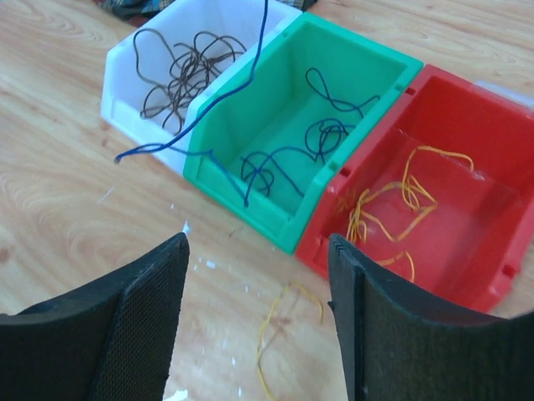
Which side of the frame, left or right, is free of the plaid cloth seen at (136, 14)?
right
Which image half, left or right, should the arm drop a lid in so it shares a side with the part of the red plastic bin seen at (466, 244)?
right
